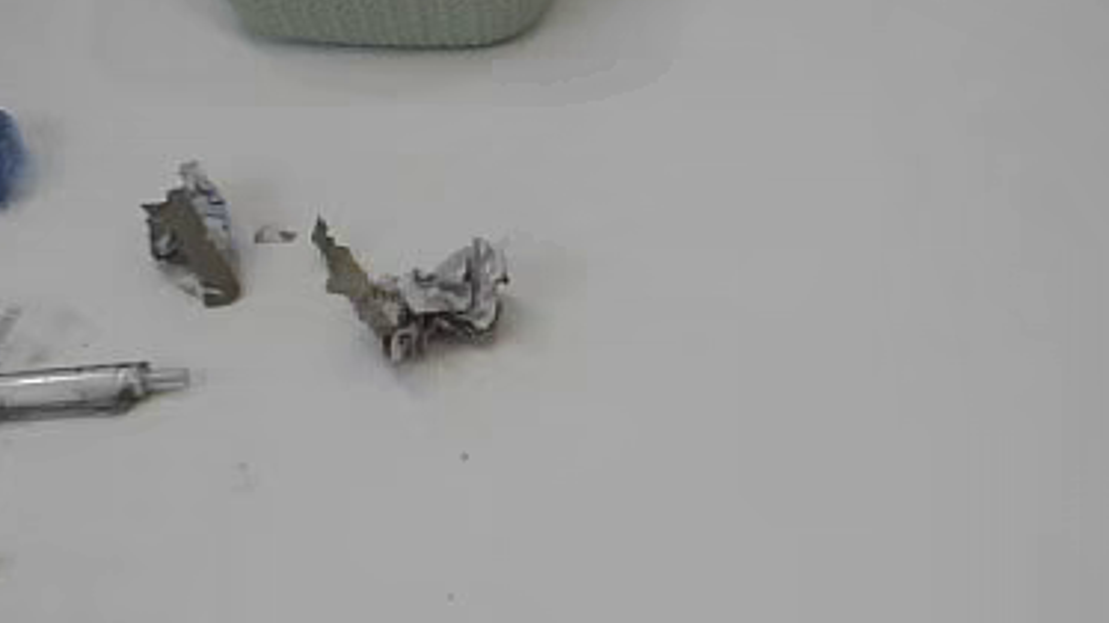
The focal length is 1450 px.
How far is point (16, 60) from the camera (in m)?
0.554
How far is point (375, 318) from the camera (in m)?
0.454
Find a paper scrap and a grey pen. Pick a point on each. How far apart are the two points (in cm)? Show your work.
Paper scrap: pixel (191, 223), depth ≈ 46.9 cm
Grey pen: pixel (93, 387), depth ≈ 44.2 cm
Difference across the image ≈ 5.8 cm
Depth difference = 46.9 − 44.2 = 2.7 cm
Distance = √(difference across the image² + depth difference²) = √(5.8² + 2.7²) = 6.4 cm
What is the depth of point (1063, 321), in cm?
47.9
